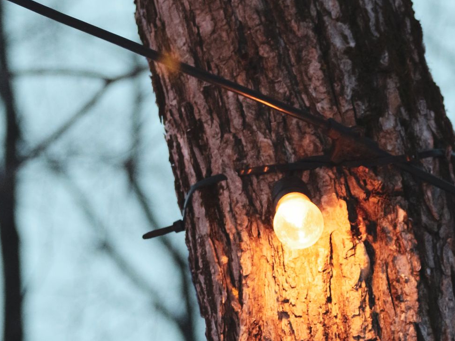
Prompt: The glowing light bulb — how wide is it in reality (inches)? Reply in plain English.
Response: The real width of the glowing light bulb is roughly 1.8in.

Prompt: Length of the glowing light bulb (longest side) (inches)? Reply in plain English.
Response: The estimate for the length of the glowing light bulb is 2.6in.

